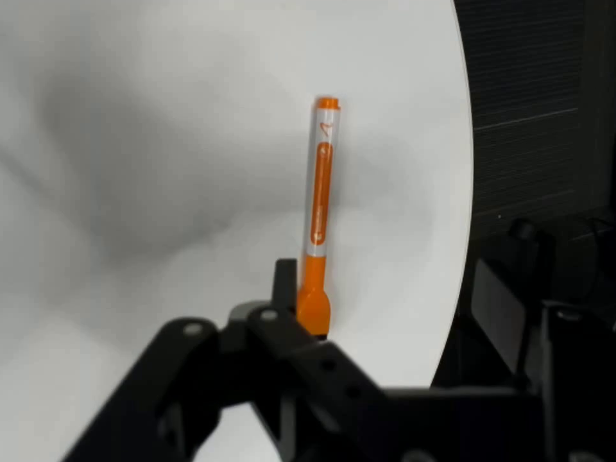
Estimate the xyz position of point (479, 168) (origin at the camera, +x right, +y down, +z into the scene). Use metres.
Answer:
(0.409, -0.150, 1.136)

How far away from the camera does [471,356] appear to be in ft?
4.110

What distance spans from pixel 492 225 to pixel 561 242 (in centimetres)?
24.6

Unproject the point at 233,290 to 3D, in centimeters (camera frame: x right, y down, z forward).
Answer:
(-3.7, 3.0, 23.4)

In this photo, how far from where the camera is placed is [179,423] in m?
0.095

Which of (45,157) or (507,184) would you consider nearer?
(45,157)

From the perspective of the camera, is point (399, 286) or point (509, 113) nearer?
point (399, 286)

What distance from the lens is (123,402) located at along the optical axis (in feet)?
0.293

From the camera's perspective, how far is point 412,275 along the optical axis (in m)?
0.270

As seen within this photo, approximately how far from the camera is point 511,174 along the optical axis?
117.1cm

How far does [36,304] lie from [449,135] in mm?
216

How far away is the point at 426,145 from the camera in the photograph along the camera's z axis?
0.249 meters

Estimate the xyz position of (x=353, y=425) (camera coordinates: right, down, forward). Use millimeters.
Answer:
(7, 32, 77)

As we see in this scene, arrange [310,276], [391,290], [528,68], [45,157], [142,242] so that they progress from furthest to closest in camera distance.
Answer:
[528,68], [391,290], [310,276], [142,242], [45,157]

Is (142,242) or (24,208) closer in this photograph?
(24,208)

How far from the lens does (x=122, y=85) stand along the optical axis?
0.191 meters

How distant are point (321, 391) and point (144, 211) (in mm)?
149

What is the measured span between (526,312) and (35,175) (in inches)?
7.36

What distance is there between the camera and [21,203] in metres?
0.191

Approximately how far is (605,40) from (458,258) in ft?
3.907

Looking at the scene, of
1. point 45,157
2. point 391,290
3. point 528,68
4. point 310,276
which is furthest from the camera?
point 528,68

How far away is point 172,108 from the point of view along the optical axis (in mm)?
201

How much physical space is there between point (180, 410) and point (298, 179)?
0.494 feet
